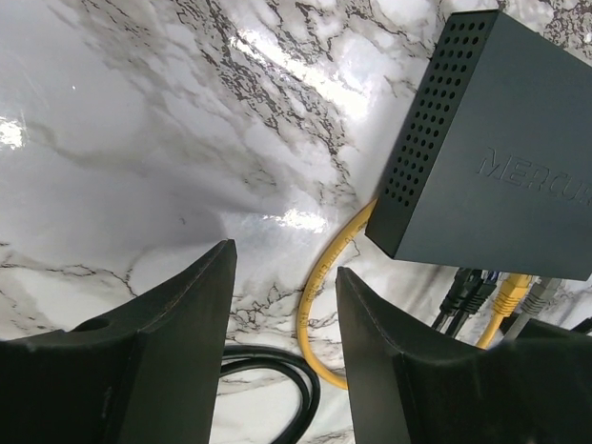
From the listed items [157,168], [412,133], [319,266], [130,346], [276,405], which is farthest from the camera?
[276,405]

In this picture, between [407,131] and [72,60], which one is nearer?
[72,60]

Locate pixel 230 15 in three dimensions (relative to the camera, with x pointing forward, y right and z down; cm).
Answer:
(11.8, -2.1, -6.5)

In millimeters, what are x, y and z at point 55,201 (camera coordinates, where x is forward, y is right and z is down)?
(123, -80, -7)

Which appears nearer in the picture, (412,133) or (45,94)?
(45,94)

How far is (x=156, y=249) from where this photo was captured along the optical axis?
14.7 cm

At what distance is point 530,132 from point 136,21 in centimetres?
15.4

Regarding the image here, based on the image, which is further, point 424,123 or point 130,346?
point 424,123

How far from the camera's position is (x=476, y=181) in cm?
15.7

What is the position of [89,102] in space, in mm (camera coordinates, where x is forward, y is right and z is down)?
(114, -63, -36)

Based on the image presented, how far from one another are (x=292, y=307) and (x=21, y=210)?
12.3 centimetres

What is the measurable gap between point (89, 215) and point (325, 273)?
4.21 inches

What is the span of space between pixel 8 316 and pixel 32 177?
0.186ft

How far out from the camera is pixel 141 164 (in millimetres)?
129

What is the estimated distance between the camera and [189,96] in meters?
0.125

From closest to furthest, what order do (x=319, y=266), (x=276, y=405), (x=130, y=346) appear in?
(x=130, y=346) → (x=319, y=266) → (x=276, y=405)

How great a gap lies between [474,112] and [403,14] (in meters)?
0.046

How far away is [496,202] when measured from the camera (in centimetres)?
16.7

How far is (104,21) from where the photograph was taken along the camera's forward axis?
0.347ft

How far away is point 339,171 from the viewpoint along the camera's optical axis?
0.164m

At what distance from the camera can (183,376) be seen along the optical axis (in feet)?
0.283

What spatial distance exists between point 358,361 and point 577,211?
0.567ft

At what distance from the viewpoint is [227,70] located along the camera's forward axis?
4.94 inches
